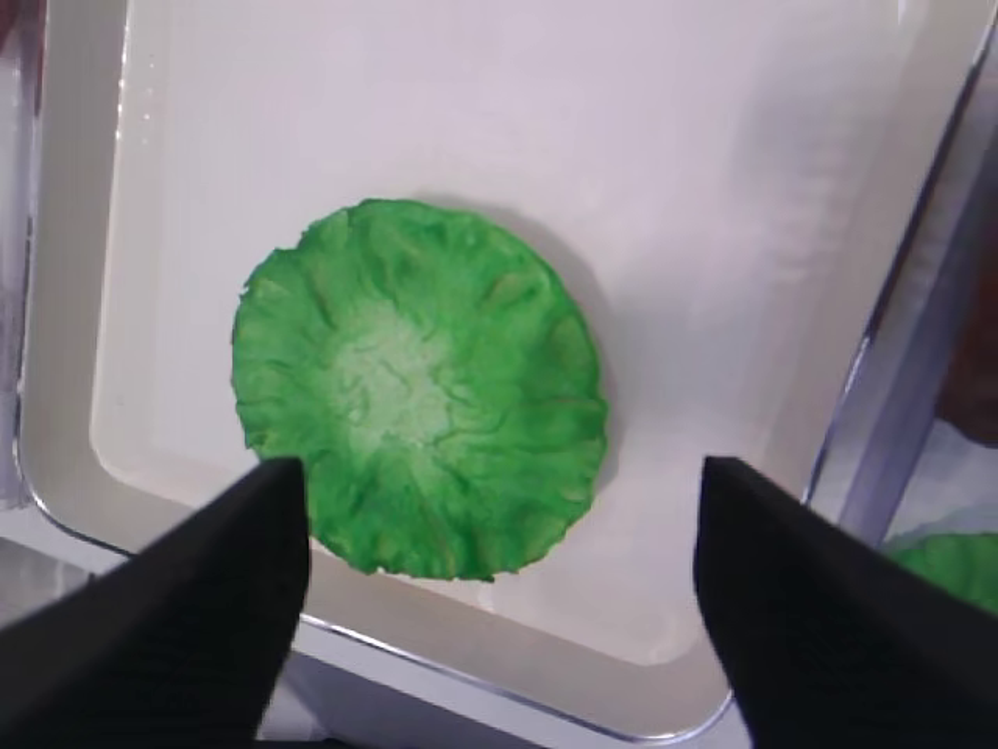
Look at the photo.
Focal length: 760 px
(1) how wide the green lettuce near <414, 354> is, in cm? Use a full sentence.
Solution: Measured across, the green lettuce near <414, 354> comes to 11.4 centimetres.
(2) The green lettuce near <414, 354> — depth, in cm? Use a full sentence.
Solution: The estimated depth of the green lettuce near <414, 354> from the camera is 22.4 centimetres.
